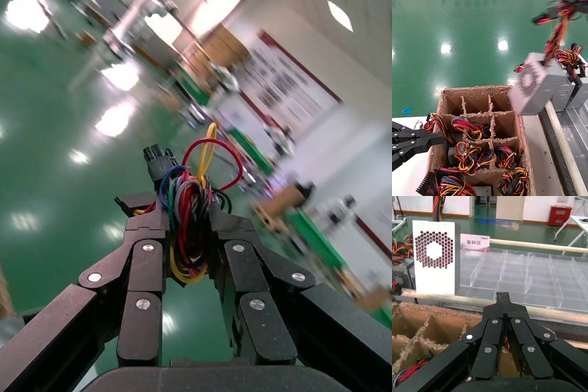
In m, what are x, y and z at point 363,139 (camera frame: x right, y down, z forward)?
(2.959, -1.014, 6.660)

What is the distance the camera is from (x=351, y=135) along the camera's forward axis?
675.5 centimetres

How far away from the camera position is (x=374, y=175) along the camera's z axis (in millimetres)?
6499

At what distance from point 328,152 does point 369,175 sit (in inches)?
31.85

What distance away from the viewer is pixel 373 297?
484.4 centimetres

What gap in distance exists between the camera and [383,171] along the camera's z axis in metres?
6.461

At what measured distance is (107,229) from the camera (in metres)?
2.511

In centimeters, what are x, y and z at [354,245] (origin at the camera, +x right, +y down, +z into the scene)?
(271.3, 86.0, 642.4)

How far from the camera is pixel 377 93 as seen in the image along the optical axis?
6.713m

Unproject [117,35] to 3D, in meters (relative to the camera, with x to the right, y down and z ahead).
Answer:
(-1.513, -3.054, 6.677)

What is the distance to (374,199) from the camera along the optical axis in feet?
21.137

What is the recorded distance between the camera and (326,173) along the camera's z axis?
680.3cm

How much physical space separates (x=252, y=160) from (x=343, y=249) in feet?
7.350

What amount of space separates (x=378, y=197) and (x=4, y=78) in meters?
6.016

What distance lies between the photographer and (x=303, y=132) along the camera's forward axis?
710.2 cm

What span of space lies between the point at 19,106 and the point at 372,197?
19.176ft
